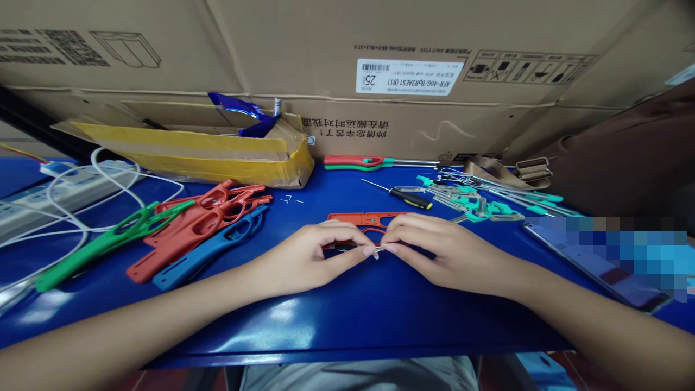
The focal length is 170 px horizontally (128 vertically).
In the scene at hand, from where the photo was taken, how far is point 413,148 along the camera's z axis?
0.380 meters

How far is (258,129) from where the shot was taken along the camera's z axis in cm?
23.5

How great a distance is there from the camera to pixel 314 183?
1.168ft

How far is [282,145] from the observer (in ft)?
0.756

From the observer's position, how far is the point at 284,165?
26.6cm

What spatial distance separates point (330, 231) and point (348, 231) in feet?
0.072

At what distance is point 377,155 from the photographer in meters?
0.393

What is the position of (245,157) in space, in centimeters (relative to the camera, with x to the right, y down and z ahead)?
(-15.6, -7.2, 25.2)

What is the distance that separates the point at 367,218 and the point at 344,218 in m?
0.039

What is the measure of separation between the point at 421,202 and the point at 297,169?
0.751 ft

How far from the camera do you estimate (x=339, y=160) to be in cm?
37.4

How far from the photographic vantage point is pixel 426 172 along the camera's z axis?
1.376 feet

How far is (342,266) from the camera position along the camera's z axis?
0.548 ft

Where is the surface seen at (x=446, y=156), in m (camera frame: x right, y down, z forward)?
(0.218, -0.122, 0.406)

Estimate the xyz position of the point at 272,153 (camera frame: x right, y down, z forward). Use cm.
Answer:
(-11.5, -7.8, 24.7)

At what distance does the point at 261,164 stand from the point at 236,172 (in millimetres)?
61

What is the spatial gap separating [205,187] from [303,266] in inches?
12.98

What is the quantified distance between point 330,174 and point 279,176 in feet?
0.391
